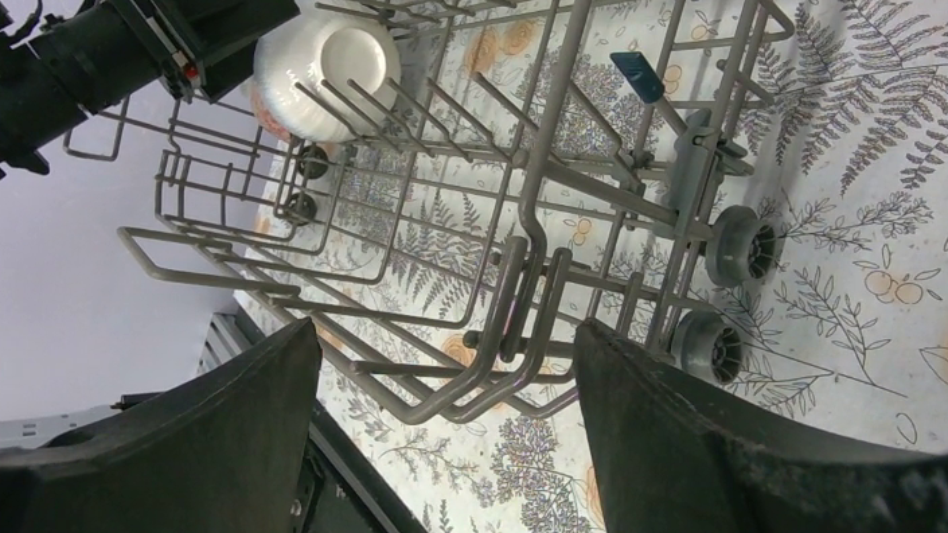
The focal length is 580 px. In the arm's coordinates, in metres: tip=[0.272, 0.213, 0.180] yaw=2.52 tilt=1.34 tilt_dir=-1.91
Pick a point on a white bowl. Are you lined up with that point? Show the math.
White bowl: at (334, 47)
Going straight down, the gripper lands at: (756, 379)
Gap right in the picture ≈ -0.209 m
Gap up in the picture ≈ 0.252 m
Picture right, in the arm's axes = (cos(yaw), sin(yaw)) = (cos(2.52), sin(2.52)) = (-0.813, 0.582)
Picture up, in the arm's axes = (-sin(yaw), cos(yaw)) = (-0.582, -0.813)
Move = gap right × picture right + gap up × picture up = -0.209 × (-0.813, 0.582) + 0.252 × (-0.582, -0.813) = (0.023, -0.327) m
Goal = tip + move = (0.272, 0.213) + (0.023, -0.327) = (0.295, -0.114) m
Distance to move = √(0.023² + (-0.327)²) = 0.328 m
Lined up (within 0.02 m)? 0.328 ≥ 0.02, so no
